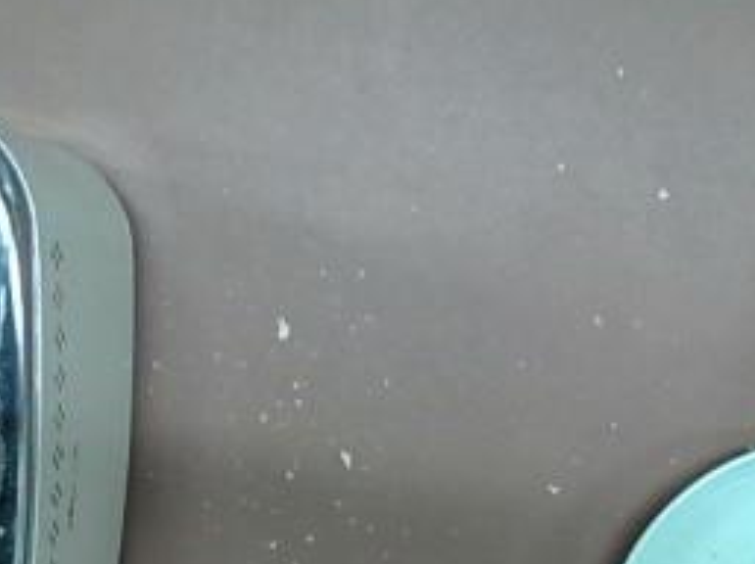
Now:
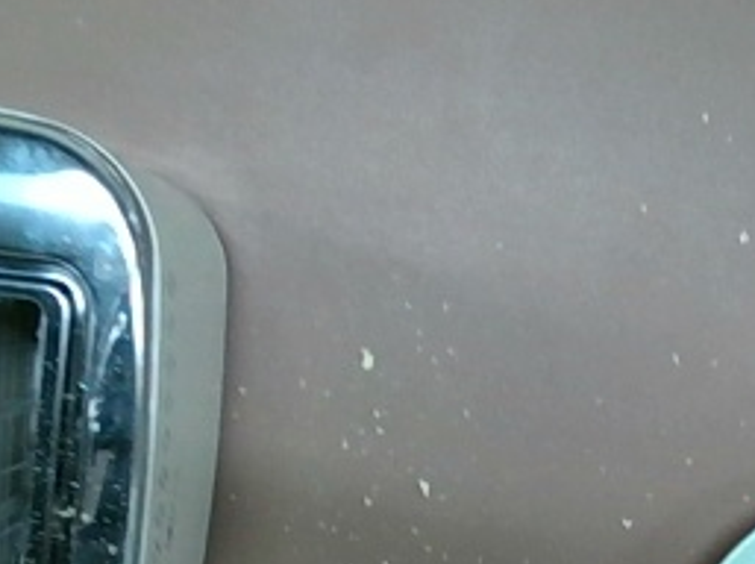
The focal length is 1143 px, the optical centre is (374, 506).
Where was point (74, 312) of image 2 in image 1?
out of view
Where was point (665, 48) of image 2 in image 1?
[577, 1]
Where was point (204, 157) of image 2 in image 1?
[107, 124]
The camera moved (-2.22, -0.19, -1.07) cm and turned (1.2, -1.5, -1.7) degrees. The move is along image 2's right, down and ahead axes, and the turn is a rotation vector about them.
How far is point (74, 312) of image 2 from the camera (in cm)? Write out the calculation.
Same point in image 1: out of view, so can't triangulate
Estimated depth ≈ 35.1 cm
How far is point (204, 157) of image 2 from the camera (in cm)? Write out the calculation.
Same point in image 1: (107, 124)
Lens distortion: small
With the camera's turn undone = (107, 124) rotated by (-1.2, 1.5, 1.7) degrees = (151, 145)
Disparity in x = 151 - 204 = -53 px
Pixels from centre = 151 - 374 = -223 px
Depth = (focal length · move right - pixels from centre · move ahead) / disparity = (1143 · (-2.22) - (-223) · (-1.07)) / (-53) = (-2537.46 - 238.61) / (-53) = -2776.07 / (-53) = 52.4 cm
